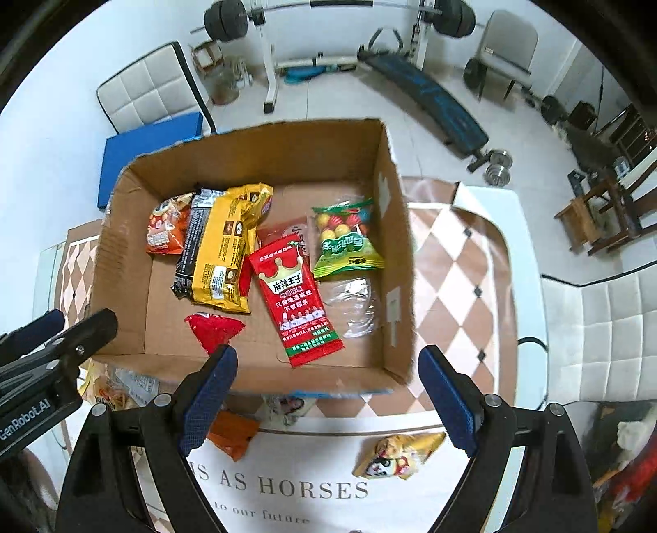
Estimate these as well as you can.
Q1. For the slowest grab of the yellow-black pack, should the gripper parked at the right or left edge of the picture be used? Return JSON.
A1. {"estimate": "right"}

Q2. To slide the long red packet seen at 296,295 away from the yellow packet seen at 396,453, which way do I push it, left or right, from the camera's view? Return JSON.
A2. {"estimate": "left"}

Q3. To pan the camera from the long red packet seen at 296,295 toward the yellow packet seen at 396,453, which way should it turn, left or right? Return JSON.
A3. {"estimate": "right"}

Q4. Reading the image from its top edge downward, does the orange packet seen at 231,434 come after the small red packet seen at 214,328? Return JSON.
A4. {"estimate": "yes"}

